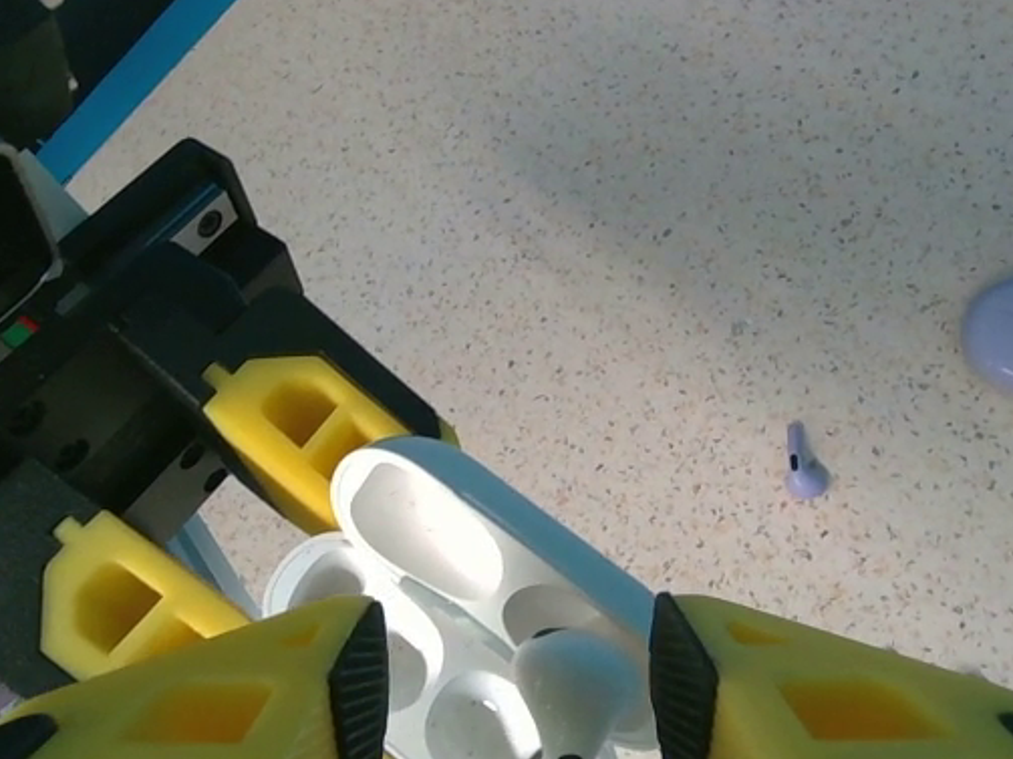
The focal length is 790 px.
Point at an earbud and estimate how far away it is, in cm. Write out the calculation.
Position in the image: (576, 683)
Edge pixels: (565, 629), (598, 753)
Apparent size = √((598 − 565)² + (753 − 629)²) = 128 px
Physical size ≈ 1.6 cm
Depth = focal length × physical size ÷ apparent size = 790 × 1.6 ÷ 128 = 9.9 cm
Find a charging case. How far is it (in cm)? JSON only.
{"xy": [470, 568], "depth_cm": 11.4}
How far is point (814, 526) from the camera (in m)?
0.339
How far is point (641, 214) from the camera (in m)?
0.416
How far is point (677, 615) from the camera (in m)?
0.081
